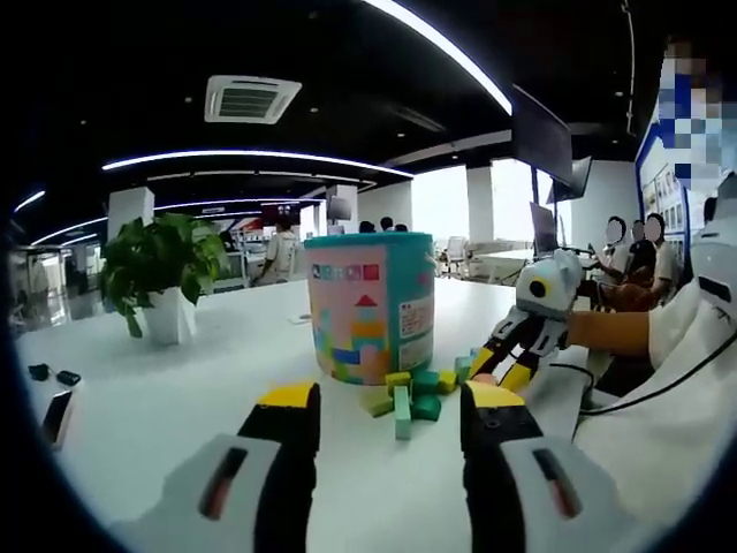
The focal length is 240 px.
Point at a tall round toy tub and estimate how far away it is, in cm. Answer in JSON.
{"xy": [372, 281], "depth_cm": 28.9}
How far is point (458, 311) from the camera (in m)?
0.635
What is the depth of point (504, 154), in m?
4.158
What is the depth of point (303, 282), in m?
1.109
